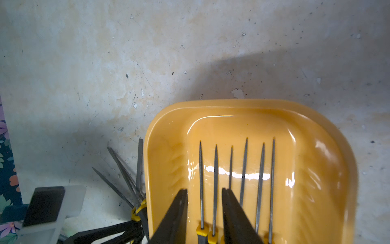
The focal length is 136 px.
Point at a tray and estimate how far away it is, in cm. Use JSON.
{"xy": [162, 169], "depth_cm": 15.7}
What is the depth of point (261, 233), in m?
0.171
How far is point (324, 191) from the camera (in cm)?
12.7
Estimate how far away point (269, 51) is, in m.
0.150
